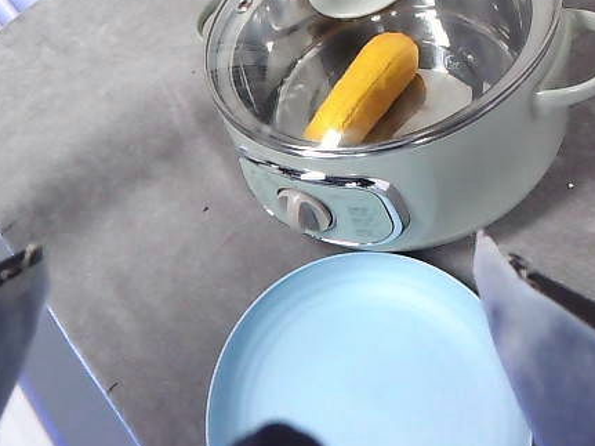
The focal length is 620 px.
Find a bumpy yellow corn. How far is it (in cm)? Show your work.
Location: (384, 68)
Edge pixels: (342, 75), (385, 110)
Size in the image = √((385 - 342)² + (110 - 75)²) = 55 px
True size ≈ 4.2 cm
Depth = focal length × true size / size in the image = 620 × 4.2 / 55 = 47.3 cm
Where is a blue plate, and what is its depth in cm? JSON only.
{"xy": [365, 352], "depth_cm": 41.5}
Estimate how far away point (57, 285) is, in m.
0.543
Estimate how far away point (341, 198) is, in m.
0.380
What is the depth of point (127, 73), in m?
0.699
